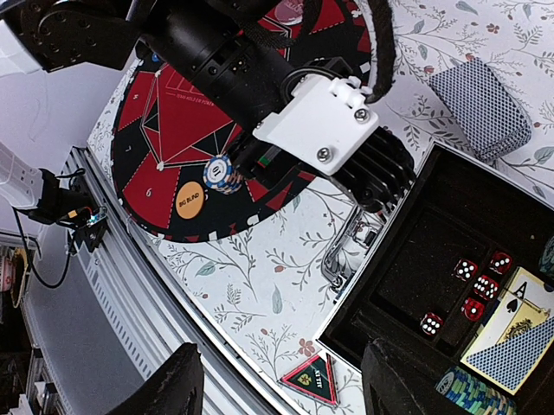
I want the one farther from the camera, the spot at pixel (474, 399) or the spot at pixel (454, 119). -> Of the two, the spot at pixel (474, 399) and the spot at pixel (454, 119), the farther is the spot at pixel (454, 119).
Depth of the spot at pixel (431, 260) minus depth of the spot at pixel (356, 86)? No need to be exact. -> The spot at pixel (431, 260) sits deeper in the scene than the spot at pixel (356, 86), by 0.09 m.
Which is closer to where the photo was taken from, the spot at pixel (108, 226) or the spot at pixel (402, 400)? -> Between the spot at pixel (108, 226) and the spot at pixel (402, 400), the one more in the foreground is the spot at pixel (402, 400).
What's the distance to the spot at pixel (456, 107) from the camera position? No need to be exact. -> The distance between the camera and the spot at pixel (456, 107) comes out to 0.22 m.
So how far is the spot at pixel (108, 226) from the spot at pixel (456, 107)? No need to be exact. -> The direct distance between the spot at pixel (108, 226) and the spot at pixel (456, 107) works out to 0.53 m.
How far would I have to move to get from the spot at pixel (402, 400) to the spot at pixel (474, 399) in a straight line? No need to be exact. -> distance from the spot at pixel (402, 400) to the spot at pixel (474, 399) is roughly 0.18 m
